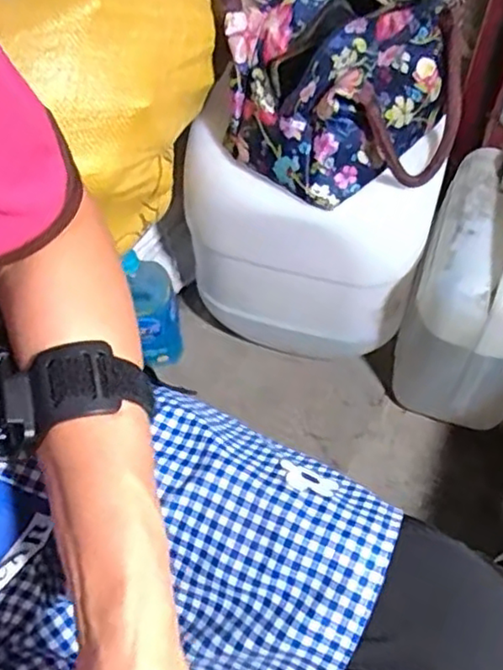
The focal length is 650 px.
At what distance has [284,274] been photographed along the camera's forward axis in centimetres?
74.0

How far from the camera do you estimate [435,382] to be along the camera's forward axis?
2.489 ft

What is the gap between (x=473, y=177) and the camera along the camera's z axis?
0.714 meters

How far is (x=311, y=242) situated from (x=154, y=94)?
0.214 metres

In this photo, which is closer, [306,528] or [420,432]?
[306,528]

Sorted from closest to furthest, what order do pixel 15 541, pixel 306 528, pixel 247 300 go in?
pixel 15 541 < pixel 306 528 < pixel 247 300

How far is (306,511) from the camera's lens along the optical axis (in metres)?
0.375

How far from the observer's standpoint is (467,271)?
0.647 meters

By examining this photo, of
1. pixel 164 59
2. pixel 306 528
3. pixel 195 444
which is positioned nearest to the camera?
pixel 306 528

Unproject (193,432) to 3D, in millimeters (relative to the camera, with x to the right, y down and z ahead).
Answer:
(-37, 62, 421)

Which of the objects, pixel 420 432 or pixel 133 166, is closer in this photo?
pixel 133 166

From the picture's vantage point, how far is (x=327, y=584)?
353mm

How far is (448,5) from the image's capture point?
59.2 cm

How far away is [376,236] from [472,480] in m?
0.381

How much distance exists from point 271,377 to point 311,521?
1.829ft

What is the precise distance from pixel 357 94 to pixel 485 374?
13.22 inches

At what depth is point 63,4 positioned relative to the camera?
0.538 meters

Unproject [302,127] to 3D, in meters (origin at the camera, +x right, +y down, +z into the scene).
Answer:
(0.047, -0.191, 0.596)

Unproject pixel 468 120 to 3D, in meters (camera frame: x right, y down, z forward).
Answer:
(0.303, -0.299, 0.895)

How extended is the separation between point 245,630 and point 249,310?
1.655ft

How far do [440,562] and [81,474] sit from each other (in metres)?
0.210

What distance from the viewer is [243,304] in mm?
825

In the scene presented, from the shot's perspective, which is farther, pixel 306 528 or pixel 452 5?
pixel 452 5
